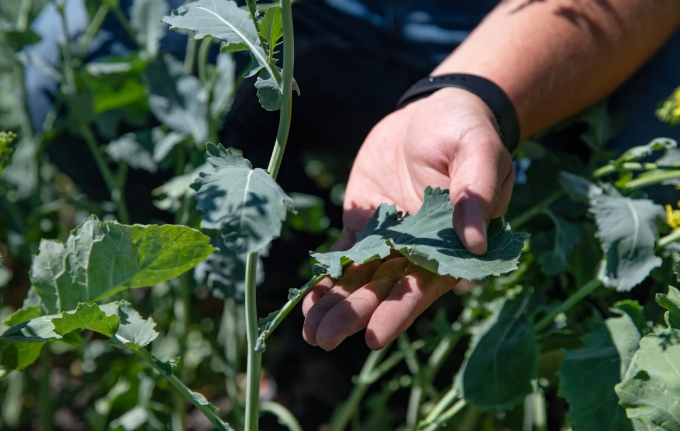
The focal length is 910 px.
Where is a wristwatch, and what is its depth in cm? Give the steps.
Location: (479, 91)
Opposite edges: (419, 80), (519, 121)
Size in the image = √((519 - 419)² + (121 - 80)²) = 108 px
Real size ≈ 6.7 cm
Distance from the camera = focal length × real size / size in the image = 910 × 6.7 / 108 = 56.5 cm
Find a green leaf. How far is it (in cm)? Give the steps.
Location: (430, 242)
Opposite edges: (311, 254), (521, 246)
Size in the image = √((521 - 311)² + (254 - 246)²) = 210 px
Real size ≈ 10.5 cm
Distance from the camera = focal length × real size / size in the image = 910 × 10.5 / 210 = 45.5 cm
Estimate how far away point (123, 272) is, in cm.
49.4
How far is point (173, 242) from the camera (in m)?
0.481
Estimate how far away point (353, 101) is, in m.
0.755
